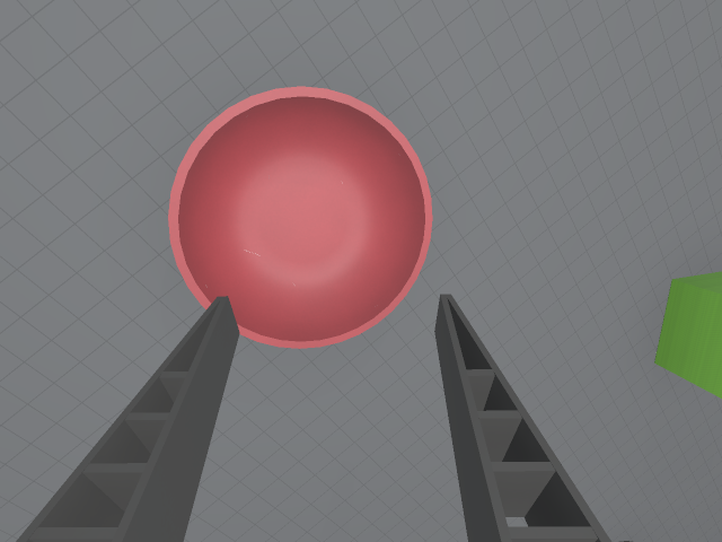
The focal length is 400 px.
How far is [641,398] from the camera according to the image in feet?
0.846

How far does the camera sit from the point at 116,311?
0.158m

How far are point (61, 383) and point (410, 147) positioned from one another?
166 millimetres

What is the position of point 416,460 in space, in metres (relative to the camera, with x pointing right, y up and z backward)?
(0.031, -0.106, -0.222)

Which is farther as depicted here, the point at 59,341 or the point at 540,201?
the point at 540,201

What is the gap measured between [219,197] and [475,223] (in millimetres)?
115

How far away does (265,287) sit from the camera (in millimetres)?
163

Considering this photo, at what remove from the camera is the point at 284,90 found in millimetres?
128

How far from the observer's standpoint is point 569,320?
222 millimetres

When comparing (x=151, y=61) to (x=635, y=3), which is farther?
(x=635, y=3)

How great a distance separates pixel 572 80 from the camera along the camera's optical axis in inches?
7.13

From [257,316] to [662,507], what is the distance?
1.136ft

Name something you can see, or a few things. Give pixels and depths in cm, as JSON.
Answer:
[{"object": "bowl", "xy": [301, 216], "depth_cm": 16.2}]

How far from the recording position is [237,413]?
0.605 ft

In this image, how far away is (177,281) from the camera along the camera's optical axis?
16.1 cm

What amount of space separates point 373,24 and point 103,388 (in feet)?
0.599

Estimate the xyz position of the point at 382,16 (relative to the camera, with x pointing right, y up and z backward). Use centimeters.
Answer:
(0.8, 9.8, -15.3)

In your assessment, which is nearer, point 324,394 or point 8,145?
point 8,145
